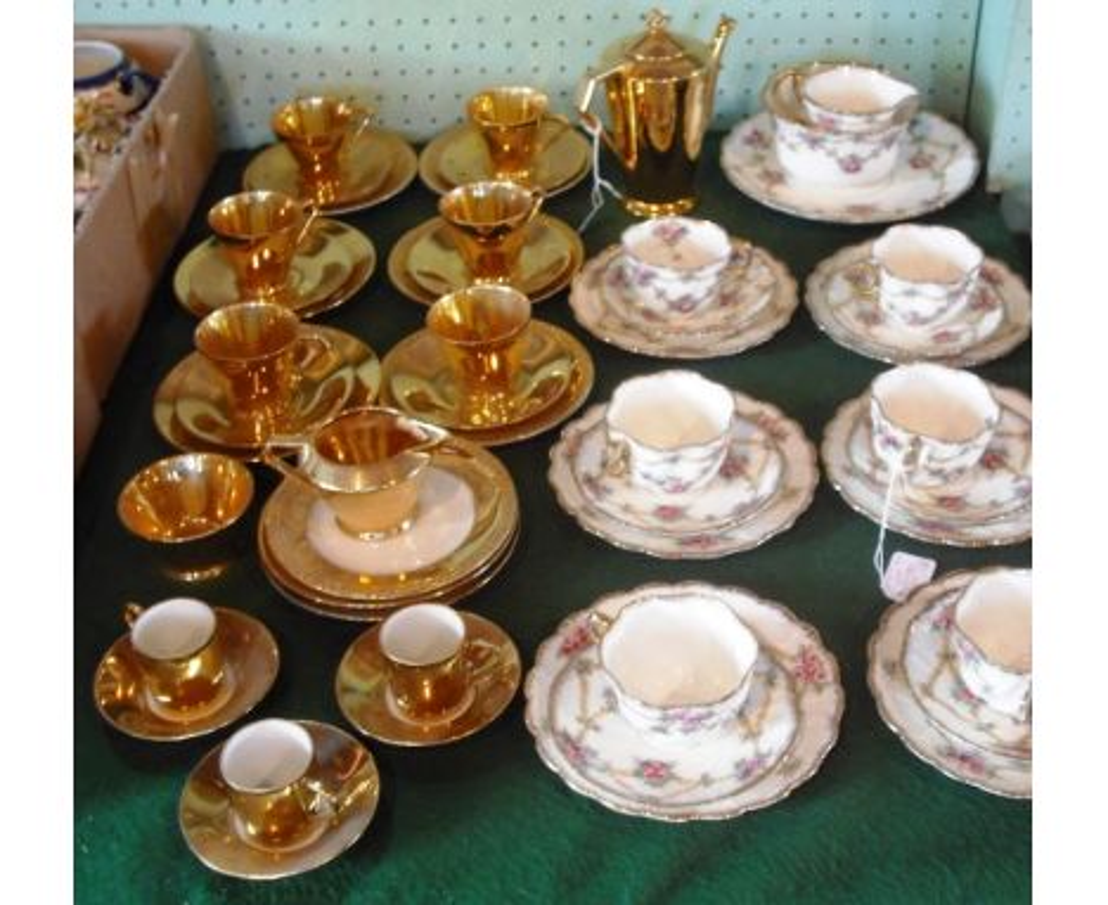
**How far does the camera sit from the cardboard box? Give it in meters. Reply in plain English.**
The estimated depth of the cardboard box from the camera is 1.67 meters.

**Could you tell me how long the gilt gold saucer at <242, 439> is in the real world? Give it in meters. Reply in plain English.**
Taking its longest dimension, the gilt gold saucer at <242, 439> measures about 0.17 meters.

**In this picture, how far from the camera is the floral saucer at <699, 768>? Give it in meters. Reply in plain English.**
The depth of the floral saucer at <699, 768> is 1.30 meters.

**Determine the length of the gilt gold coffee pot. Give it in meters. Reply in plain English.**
The overall length of the gilt gold coffee pot works out to 0.16 meters.

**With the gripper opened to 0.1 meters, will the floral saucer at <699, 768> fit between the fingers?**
No.

